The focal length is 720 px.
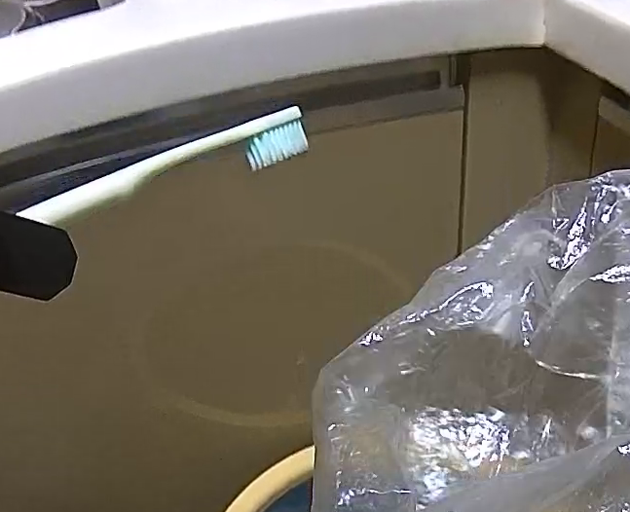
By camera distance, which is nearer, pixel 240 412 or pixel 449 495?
pixel 449 495

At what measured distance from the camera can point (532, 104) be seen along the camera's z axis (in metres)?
0.46

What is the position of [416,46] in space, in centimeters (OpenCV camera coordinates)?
(5.6, -12.1, 40.1)

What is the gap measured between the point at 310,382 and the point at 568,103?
10.46 inches

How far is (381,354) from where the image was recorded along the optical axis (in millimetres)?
165

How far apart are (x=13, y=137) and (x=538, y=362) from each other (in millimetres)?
297

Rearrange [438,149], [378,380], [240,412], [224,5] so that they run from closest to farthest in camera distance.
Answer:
[378,380] → [224,5] → [438,149] → [240,412]

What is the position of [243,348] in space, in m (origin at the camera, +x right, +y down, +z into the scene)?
(-0.048, 0.062, 0.485)

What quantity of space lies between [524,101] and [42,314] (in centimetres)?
32.9

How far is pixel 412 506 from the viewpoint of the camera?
0.14m

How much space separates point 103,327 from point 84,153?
0.12 metres

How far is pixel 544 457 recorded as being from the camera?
13.9 cm

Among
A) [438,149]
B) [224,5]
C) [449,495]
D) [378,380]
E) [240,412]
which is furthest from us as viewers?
[240,412]

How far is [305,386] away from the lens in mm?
522

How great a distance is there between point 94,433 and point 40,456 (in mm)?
43

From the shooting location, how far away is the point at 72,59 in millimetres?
349

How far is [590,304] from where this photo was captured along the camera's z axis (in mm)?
149

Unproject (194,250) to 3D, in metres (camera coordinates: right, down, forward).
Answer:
(-0.072, -0.004, 0.433)

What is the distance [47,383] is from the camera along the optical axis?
0.44 m

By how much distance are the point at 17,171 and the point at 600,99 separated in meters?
0.34

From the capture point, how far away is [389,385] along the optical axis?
6.28 inches

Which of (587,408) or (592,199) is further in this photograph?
(592,199)

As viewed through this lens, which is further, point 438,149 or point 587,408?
point 438,149
